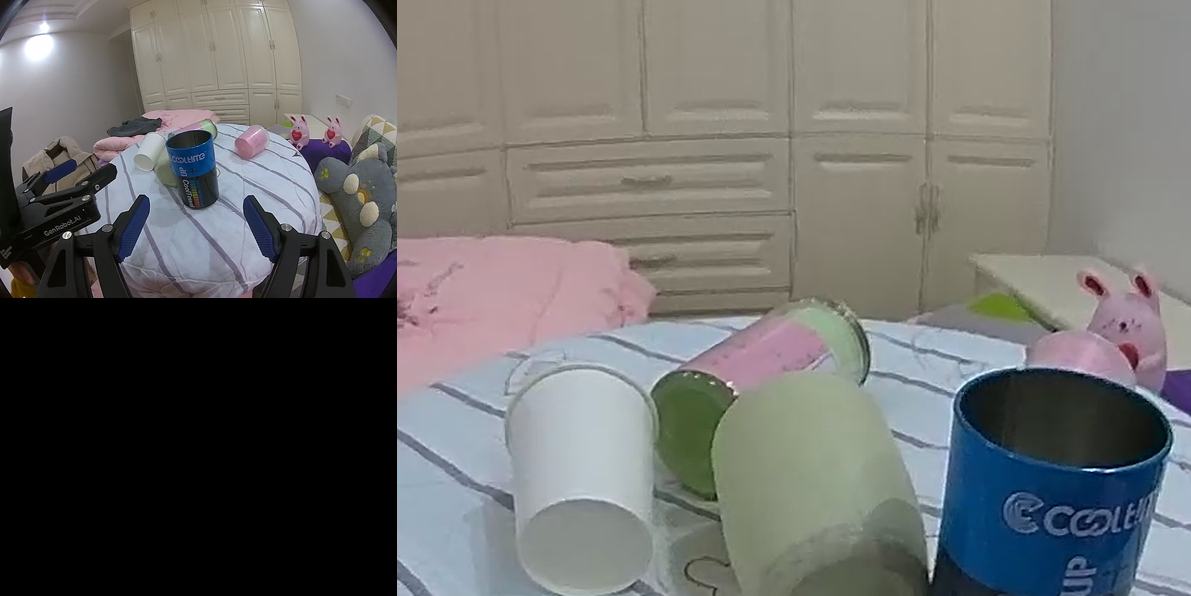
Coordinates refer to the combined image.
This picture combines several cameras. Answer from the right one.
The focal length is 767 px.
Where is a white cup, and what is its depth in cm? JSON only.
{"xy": [581, 488], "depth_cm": 27.7}
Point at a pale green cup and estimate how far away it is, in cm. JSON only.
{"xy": [819, 519], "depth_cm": 23.7}
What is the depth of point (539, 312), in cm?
121.1
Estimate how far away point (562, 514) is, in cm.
27.4
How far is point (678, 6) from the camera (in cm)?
183.9
